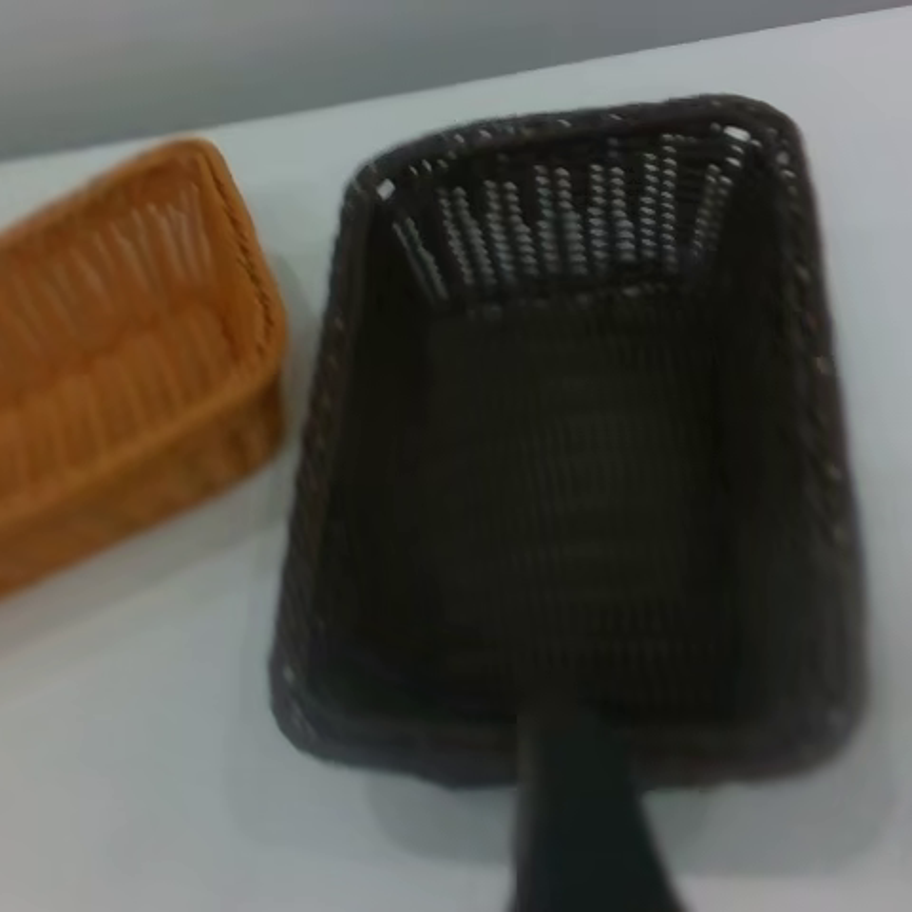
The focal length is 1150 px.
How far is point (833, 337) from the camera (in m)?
0.436
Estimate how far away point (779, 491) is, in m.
0.434
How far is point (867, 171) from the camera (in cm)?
58.2
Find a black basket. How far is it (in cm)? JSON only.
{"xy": [582, 436], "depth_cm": 54.2}
